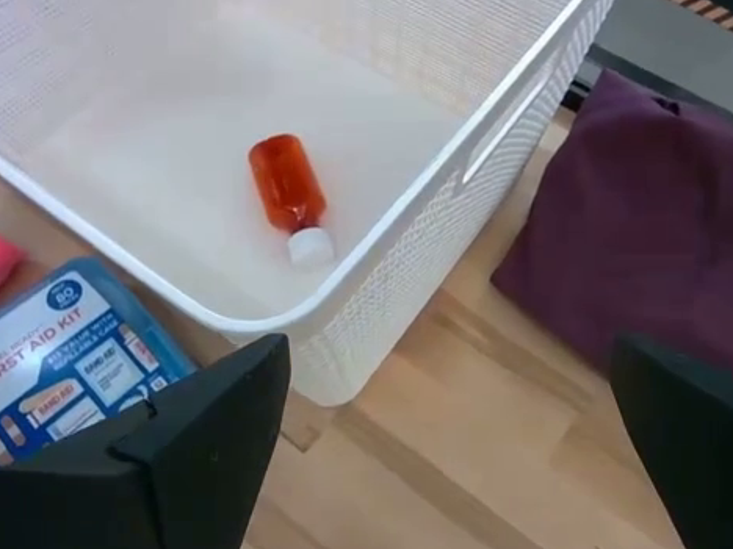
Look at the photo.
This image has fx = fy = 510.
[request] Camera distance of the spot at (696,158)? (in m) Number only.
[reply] 0.30
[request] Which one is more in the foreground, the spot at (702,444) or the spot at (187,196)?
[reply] spot at (702,444)
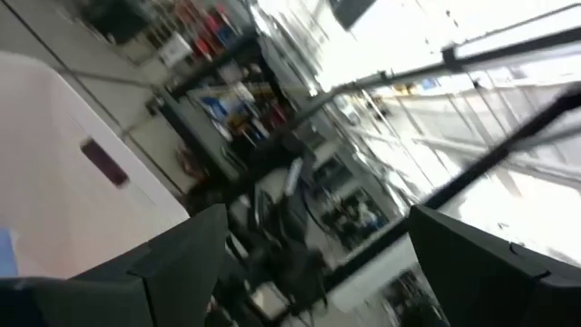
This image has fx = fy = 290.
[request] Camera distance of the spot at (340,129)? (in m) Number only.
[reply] 4.11
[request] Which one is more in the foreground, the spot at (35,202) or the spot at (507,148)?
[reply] spot at (35,202)
